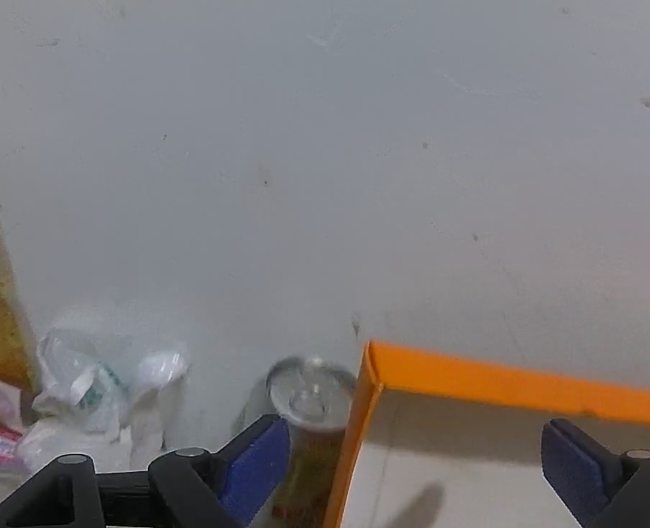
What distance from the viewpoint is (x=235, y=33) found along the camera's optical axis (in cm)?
21.8

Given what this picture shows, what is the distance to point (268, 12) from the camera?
21.3 centimetres

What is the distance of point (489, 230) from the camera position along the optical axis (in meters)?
0.254

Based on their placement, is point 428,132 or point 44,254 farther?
point 44,254

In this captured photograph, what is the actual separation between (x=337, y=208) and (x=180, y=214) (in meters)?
0.078

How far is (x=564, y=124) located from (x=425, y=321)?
0.406 feet

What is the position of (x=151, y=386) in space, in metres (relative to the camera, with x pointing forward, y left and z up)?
(0.277, 0.095, -0.064)

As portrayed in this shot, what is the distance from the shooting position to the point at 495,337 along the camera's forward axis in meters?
0.283

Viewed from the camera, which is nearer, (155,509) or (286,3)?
(155,509)

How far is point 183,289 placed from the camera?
0.280 metres

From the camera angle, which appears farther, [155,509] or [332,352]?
[332,352]

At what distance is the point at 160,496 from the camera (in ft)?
0.288

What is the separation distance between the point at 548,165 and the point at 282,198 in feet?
0.412

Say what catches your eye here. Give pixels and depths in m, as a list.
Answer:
- drink can (307, 439): 0.257 m

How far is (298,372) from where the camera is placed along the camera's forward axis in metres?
0.272

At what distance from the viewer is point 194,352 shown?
0.965ft

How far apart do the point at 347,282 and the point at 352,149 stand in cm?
6.9

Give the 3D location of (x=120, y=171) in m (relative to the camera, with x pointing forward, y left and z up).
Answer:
(0.252, 0.102, 0.046)
